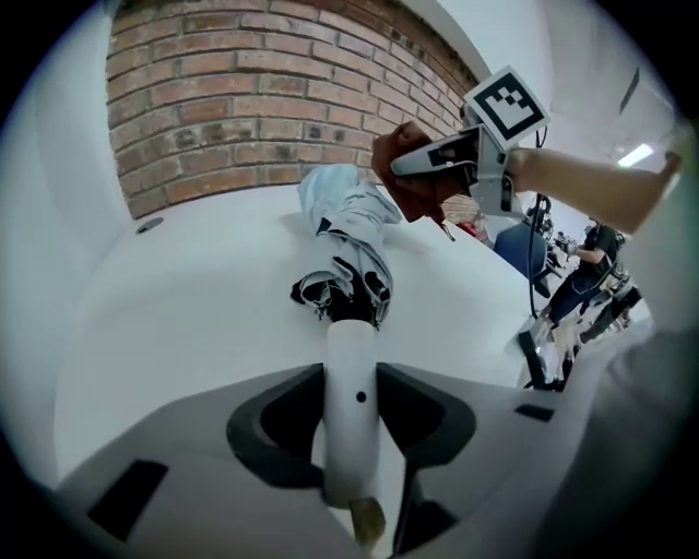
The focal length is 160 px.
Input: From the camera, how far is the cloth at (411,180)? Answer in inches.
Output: 7.9 in, roughly.
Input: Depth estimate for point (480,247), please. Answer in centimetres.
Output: Approximately 33.0 cm.
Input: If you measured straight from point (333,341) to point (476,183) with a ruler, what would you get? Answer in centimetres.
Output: 23.7 cm
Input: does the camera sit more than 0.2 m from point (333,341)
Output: No
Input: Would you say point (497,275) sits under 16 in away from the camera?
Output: Yes
